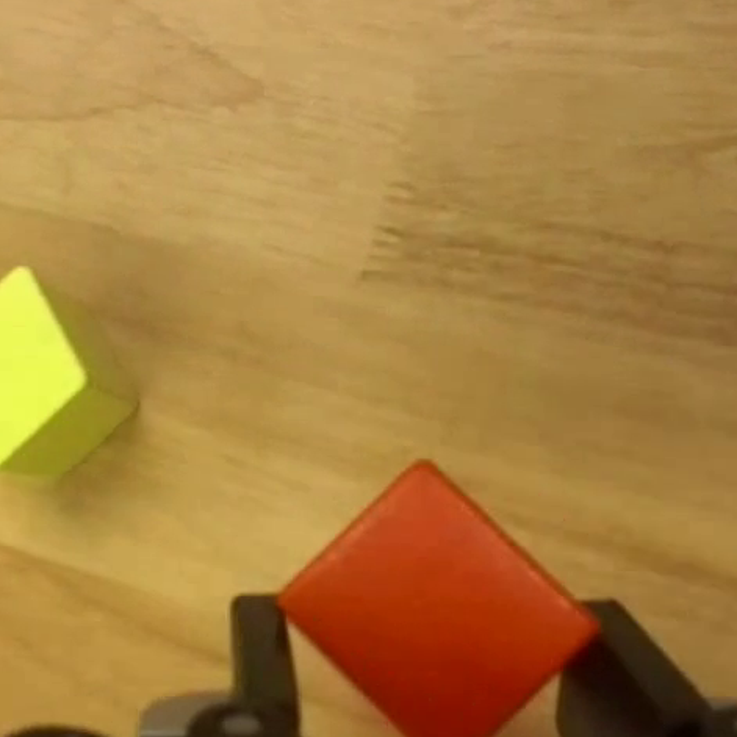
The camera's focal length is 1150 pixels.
Would the yellow cube at (35, 390) need to be nudged right or left to be horizontally centred in the image?
right
Versus the yellow cube at (35, 390), is the red block at (424, 601) further right or further left in the image?
right
Is the width of the red block at (424, 601) too great for fingers that open to 1 centimeter?
yes
Compared with the yellow cube at (35, 390), is the red block at (424, 601) closer to the camera or farther from it?
closer
With respect to the image's vertical axis, is the red block at (424, 601) displaced down or up from the yellow cube at (35, 390)?
down
